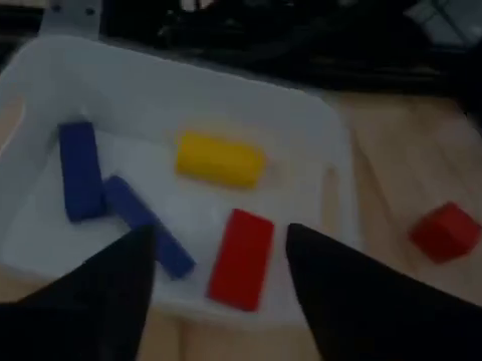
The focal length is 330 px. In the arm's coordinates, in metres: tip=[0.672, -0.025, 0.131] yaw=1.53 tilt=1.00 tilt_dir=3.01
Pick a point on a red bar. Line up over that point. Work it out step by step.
Red bar: pixel (240, 257)
Spot straight below the gripper: (190, 323)
Offset right in the picture ~ 0.031 m
Offset up in the picture ~ 0.037 m
Picture right, in the arm's axes = (cos(yaw), sin(yaw)) = (cos(1.53), sin(1.53)) = (0.041, 0.999)
Picture up, in the arm's axes = (-sin(yaw), cos(yaw)) = (-0.999, 0.041)
Move = offset right * picture right + offset up * picture up = 0.031 * (0.041, 0.999) + 0.037 * (-0.999, 0.041) = (-0.036, 0.032) m
Goal = tip + move = (0.672, -0.025) + (-0.036, 0.032) = (0.636, 0.007) m
Length of the move = sqrt((-0.036)**2 + 0.032**2) = 0.048 m
Lined up before moving (within 0.02 m)? 0.048 >= 0.02, so no
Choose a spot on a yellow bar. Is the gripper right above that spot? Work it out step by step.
Yellow bar: pixel (219, 158)
Spot straight below the gripper: (190, 323)
Offset right in the picture ~ 0.016 m
Offset up in the picture ~ 0.101 m
Picture right, in the arm's axes = (cos(yaw), sin(yaw)) = (cos(1.53), sin(1.53)) = (0.041, 0.999)
Picture up, in the arm's axes = (-sin(yaw), cos(yaw)) = (-0.999, 0.041)
Move = offset right * picture right + offset up * picture up = 0.016 * (0.041, 0.999) + 0.101 * (-0.999, 0.041) = (-0.100, 0.020) m
Goal = tip + move = (0.672, -0.025) + (-0.100, 0.020) = (0.572, -0.005) m
Length of the move = sqrt((-0.100)**2 + 0.020**2) = 0.102 m
Lined up (within 0.02 m)? 0.102 >= 0.02, so no
